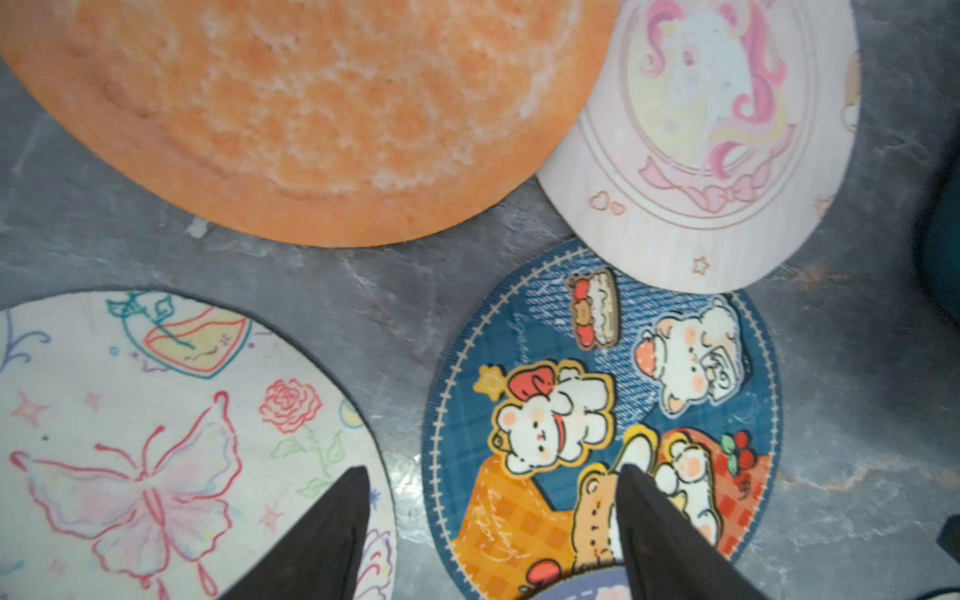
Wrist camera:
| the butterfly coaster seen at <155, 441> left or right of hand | left |
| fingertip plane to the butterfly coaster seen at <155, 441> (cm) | 2.4 |
